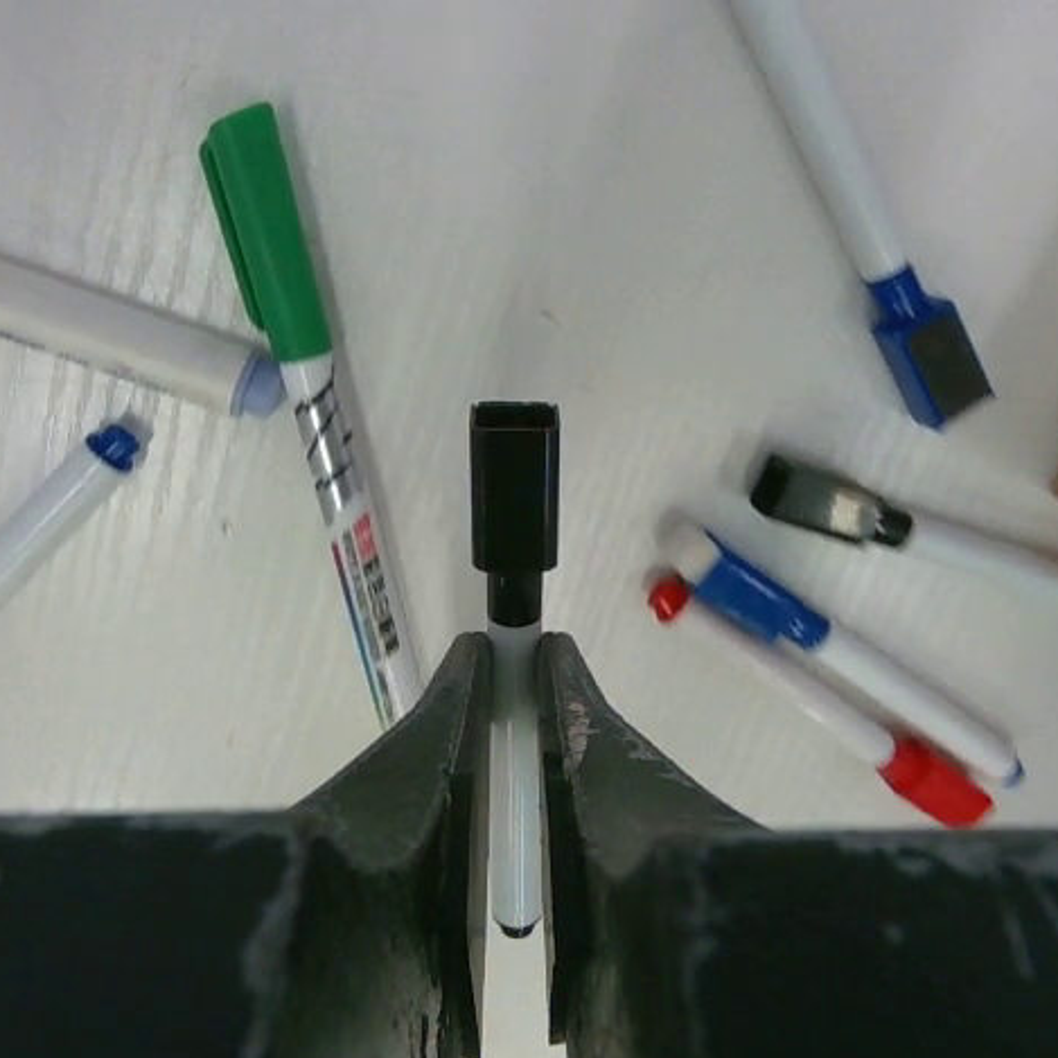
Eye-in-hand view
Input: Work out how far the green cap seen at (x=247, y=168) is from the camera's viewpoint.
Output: The depth is 14.3 cm.
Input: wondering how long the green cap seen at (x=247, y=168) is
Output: It measures roughly 4.1 cm.
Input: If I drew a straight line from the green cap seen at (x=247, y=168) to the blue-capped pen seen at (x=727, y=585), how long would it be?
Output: Approximately 11.8 cm.
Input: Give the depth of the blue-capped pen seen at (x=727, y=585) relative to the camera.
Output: The blue-capped pen seen at (x=727, y=585) sits about 18.0 cm away.
